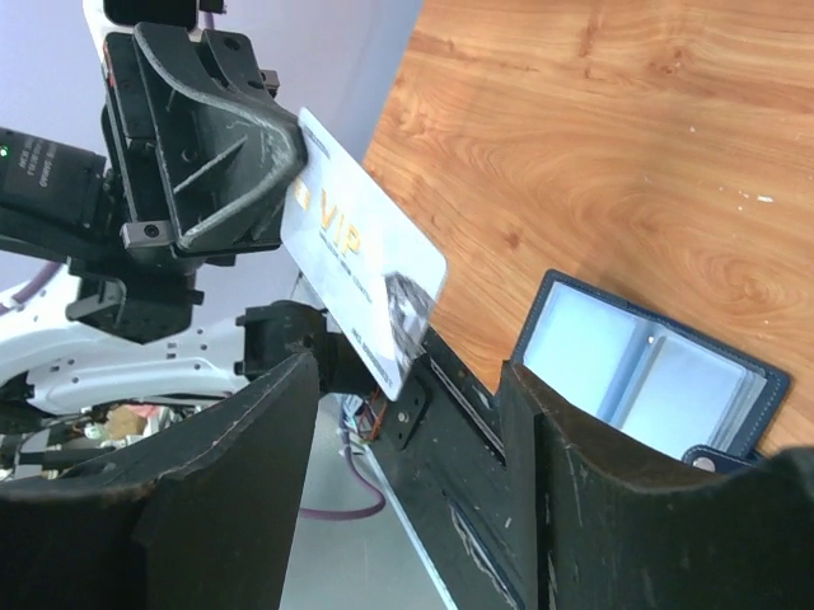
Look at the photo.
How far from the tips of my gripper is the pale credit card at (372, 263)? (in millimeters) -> 31 mm
